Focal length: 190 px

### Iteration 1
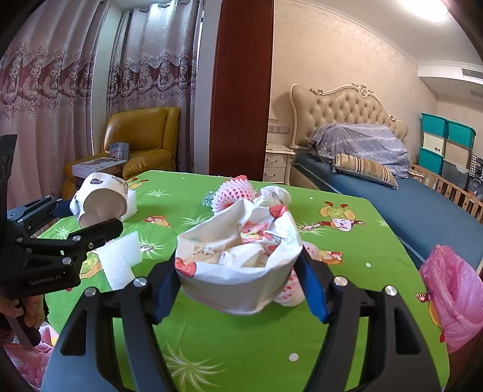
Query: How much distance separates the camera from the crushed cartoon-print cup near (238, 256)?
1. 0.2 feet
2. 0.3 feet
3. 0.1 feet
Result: 2
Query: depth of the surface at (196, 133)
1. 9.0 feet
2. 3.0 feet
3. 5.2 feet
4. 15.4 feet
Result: 3
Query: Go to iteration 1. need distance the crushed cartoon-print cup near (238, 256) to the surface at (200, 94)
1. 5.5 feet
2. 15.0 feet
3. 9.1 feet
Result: 1
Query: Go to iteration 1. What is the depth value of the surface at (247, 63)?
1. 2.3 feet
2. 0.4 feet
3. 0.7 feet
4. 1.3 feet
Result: 1

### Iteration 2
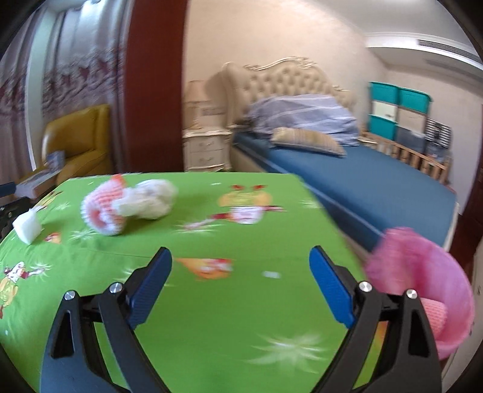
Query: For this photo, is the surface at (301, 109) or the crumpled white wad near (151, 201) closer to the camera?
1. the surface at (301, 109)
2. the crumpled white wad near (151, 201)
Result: 2
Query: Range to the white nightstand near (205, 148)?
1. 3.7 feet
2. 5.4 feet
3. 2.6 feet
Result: 2
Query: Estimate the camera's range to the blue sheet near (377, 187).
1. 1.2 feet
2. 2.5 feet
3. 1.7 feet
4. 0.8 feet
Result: 2
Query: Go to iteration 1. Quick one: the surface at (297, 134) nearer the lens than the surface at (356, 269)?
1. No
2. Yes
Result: 1
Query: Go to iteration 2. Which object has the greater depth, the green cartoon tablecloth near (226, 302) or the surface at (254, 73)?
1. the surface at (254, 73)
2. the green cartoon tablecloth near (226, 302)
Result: 1
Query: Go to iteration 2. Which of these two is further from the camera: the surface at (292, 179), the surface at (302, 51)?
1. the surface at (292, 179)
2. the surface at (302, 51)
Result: 2
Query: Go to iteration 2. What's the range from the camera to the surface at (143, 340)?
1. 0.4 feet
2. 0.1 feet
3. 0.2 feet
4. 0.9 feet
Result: 1
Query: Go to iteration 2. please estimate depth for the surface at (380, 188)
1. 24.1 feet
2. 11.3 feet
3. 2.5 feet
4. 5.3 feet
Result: 3
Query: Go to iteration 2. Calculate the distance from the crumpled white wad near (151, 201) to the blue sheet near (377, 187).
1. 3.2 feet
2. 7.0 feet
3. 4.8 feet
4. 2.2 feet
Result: 1
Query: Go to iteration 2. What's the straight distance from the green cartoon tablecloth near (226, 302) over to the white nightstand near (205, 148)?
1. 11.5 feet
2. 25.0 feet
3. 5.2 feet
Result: 3
